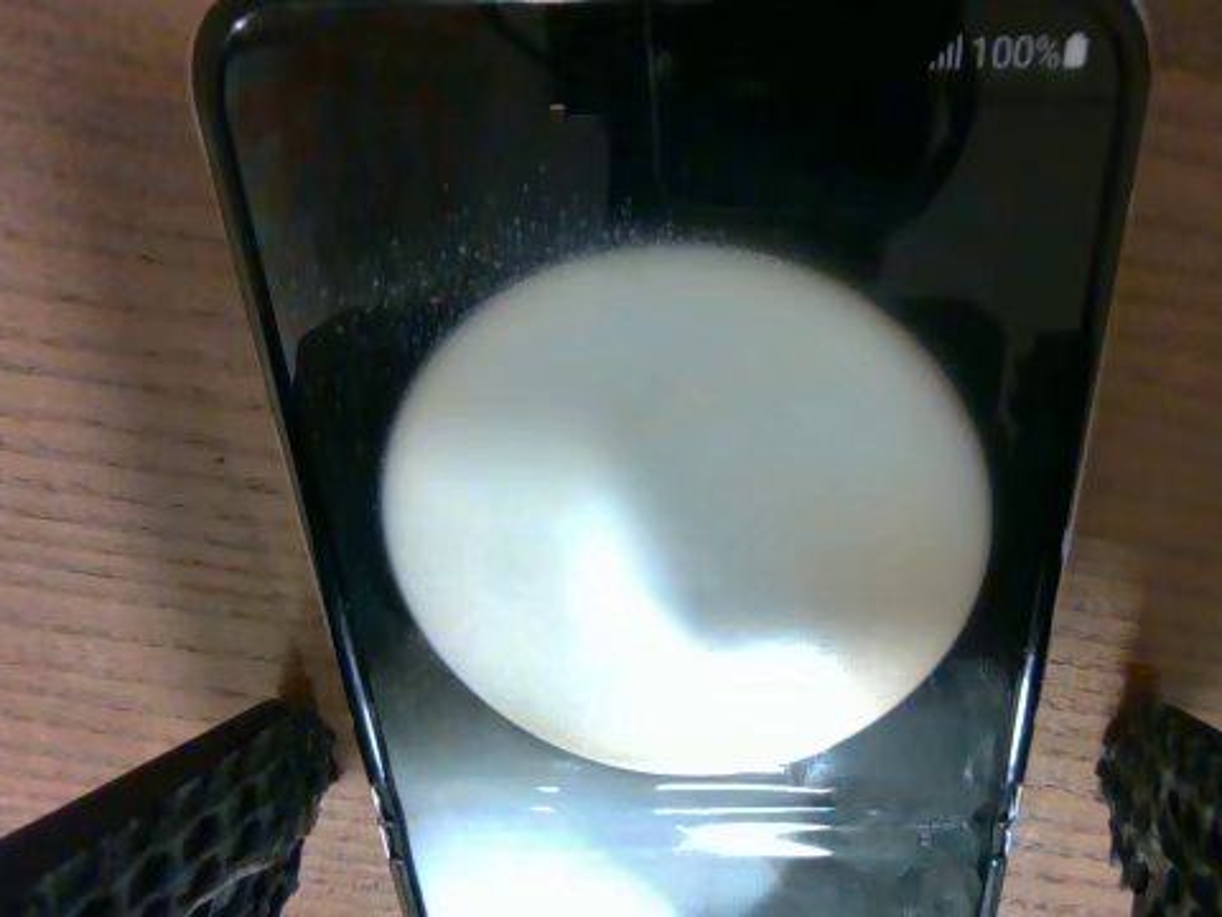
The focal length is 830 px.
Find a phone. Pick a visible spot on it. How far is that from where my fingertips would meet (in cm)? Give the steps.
Where the fingertips would meet: pixel (711, 752), depth ≈ 9.5 cm
Phone: pixel (454, 143), depth ≈ 6.1 cm
Ahead = object depth - fingertip depth = 6.1 - 9.5 = -3.4 cm
Right of the fingertips ≈ -1.9 cm
Down from the fingertips ≈ -5.7 cm
Distance = √(ahead² + right² + down²) = √((-3.4)² + (-1.9)² + (-5.7)²) = 6.9 cm
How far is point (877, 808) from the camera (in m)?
0.09
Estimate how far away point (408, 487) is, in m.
0.07
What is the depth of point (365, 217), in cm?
6.4
